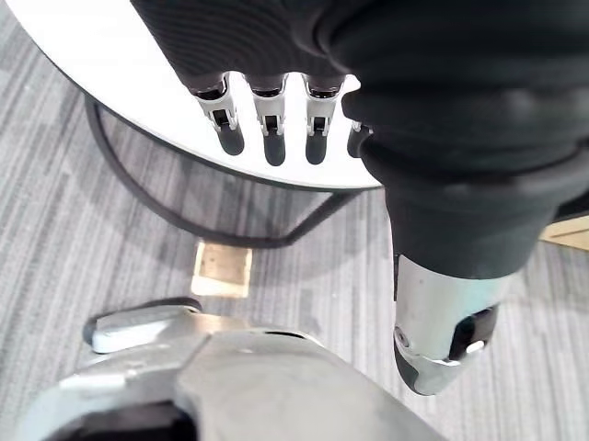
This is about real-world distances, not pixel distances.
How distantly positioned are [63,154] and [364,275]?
0.70 m

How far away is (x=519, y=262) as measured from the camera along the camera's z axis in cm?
7.6

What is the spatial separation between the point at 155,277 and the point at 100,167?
25.7 centimetres

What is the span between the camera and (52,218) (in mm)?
527

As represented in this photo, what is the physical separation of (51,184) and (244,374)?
0.59 m

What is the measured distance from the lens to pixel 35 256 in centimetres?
50.2

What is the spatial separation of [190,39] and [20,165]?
0.69 m

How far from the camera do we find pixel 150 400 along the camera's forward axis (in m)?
0.19

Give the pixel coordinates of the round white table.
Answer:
[100, 55]

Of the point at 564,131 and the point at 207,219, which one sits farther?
the point at 207,219

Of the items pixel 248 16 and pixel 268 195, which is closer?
pixel 248 16

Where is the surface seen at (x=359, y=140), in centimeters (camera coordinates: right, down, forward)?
(3.3, -5.2, 16.4)

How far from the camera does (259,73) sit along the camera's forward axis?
9.3 cm

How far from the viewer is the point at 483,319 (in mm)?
92

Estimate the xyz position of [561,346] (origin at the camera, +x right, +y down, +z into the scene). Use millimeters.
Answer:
(741, 338, 795)

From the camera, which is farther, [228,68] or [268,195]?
[268,195]

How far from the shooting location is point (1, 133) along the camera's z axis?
543 millimetres

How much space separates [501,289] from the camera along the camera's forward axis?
8.4 centimetres
